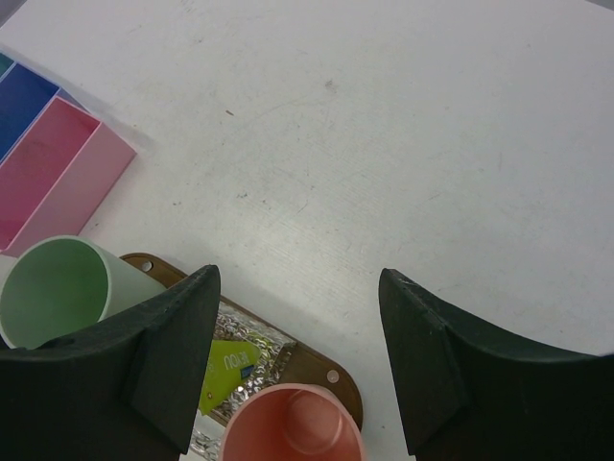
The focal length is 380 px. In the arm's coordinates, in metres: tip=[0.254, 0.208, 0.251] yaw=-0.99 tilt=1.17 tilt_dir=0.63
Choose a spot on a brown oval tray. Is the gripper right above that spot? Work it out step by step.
Brown oval tray: at (314, 365)
Spot straight below the gripper: (329, 320)
Gap right in the image ~ -0.014 m
Gap up in the image ~ -0.043 m
Image right, in the arm's axes = (cos(yaw), sin(yaw)) = (cos(-0.99), sin(-0.99)) = (0.549, -0.836)
Image up, in the arm's axes = (-sin(yaw), cos(yaw)) = (0.836, 0.549)
Move = gap right * image right + gap up * image up = -0.014 * (0.549, -0.836) + (-0.043) * (0.836, 0.549) = (-0.044, -0.012) m
Goal = tip + move = (0.254, 0.208) + (-0.044, -0.012) = (0.210, 0.196) m
Distance to move = sqrt((-0.044)**2 + (-0.012)**2) = 0.046 m
Lined up (within 0.02 m)? 0.046 >= 0.02, so no
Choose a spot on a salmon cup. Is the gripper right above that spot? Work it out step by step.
Salmon cup: at (293, 426)
Spot straight below the gripper: (329, 320)
Gap right in the image ~ -0.033 m
Gap up in the image ~ -0.096 m
Image right, in the arm's axes = (cos(yaw), sin(yaw)) = (cos(-0.99), sin(-0.99)) = (0.549, -0.836)
Image up, in the arm's axes = (-sin(yaw), cos(yaw)) = (0.836, 0.549)
Move = gap right * image right + gap up * image up = -0.033 * (0.549, -0.836) + (-0.096) * (0.836, 0.549) = (-0.098, -0.025) m
Goal = tip + move = (0.254, 0.208) + (-0.098, -0.025) = (0.156, 0.183) m
Distance to move = sqrt((-0.098)**2 + (-0.025)**2) = 0.101 m
Lined up (within 0.02 m)? 0.101 >= 0.02, so no
